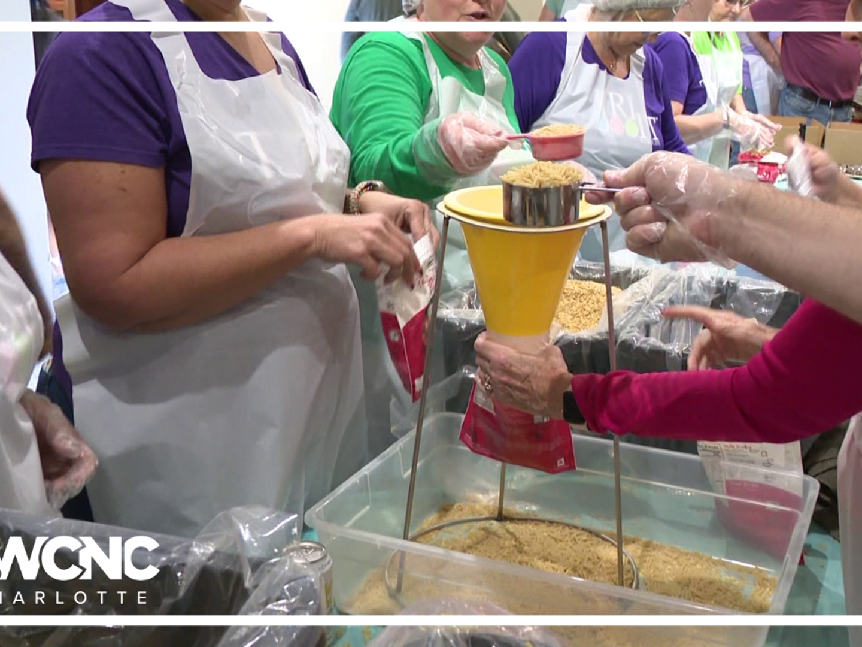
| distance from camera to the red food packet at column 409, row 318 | 1524 millimetres |
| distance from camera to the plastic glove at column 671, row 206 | 1164 millimetres |
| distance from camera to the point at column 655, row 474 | 1772 millimetres |
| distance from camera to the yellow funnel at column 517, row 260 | 1313 millimetres |
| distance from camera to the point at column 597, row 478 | 1799 millimetres |
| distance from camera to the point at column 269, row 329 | 1520 millimetres |
